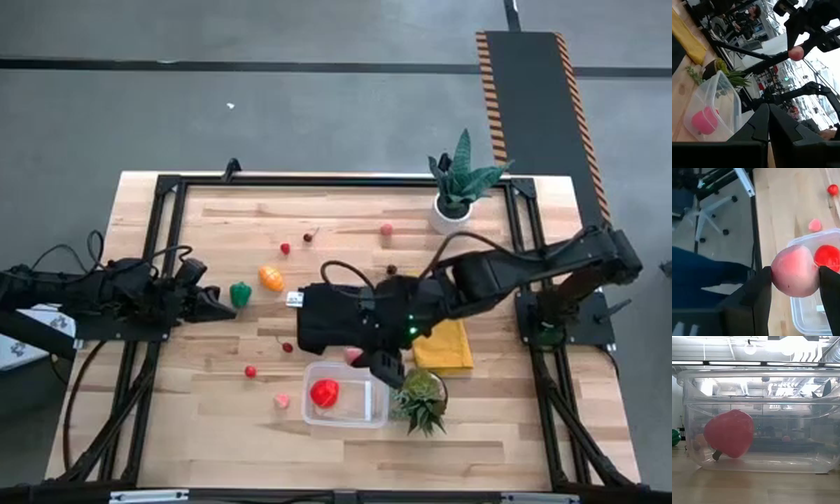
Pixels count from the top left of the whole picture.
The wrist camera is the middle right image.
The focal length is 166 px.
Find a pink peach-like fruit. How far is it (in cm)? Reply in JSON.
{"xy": [794, 274], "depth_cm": 9.5}
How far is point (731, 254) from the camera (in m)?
1.650
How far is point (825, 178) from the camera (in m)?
0.425
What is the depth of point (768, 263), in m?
0.444
